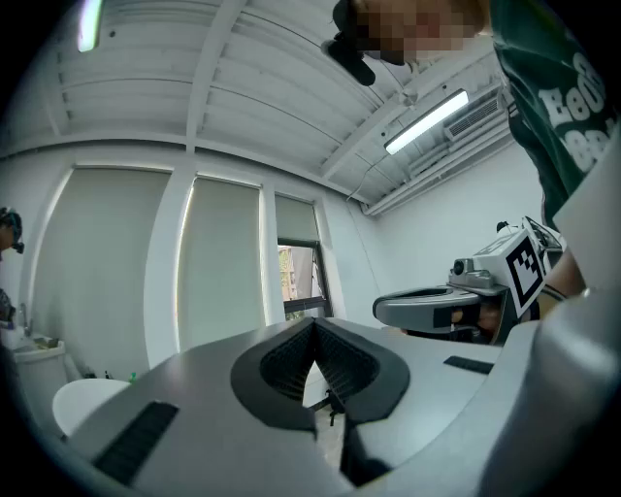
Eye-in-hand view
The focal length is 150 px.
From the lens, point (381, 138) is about 1.5 m away.
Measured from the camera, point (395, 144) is 1.3 m away.
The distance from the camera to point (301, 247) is 2.0 m.
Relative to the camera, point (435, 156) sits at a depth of 1.6 m.
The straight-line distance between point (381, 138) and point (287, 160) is 1.2 m.
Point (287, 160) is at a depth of 1.6 m.
